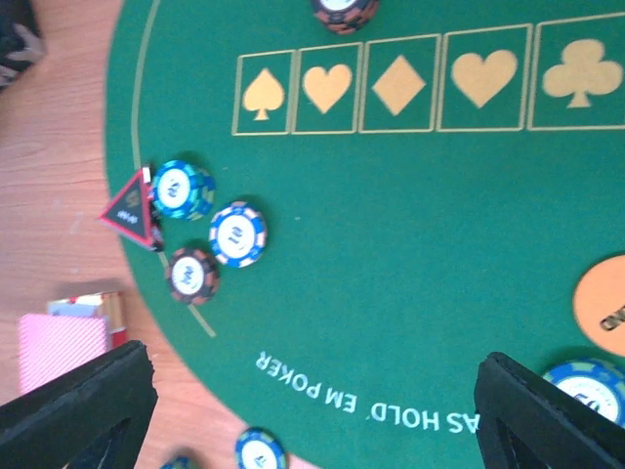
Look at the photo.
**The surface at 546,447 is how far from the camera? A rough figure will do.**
about 7 centimetres

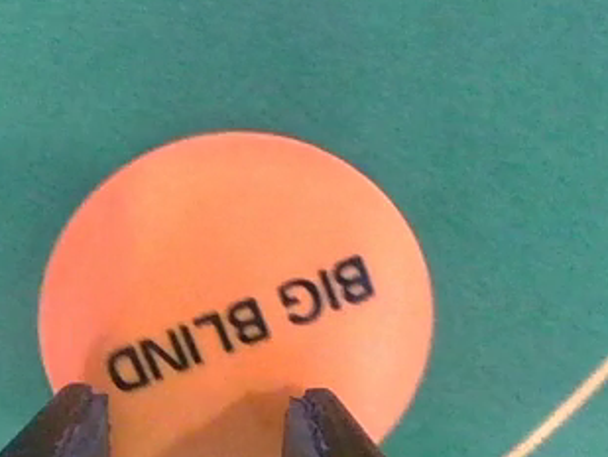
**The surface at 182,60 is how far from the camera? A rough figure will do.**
about 9 centimetres

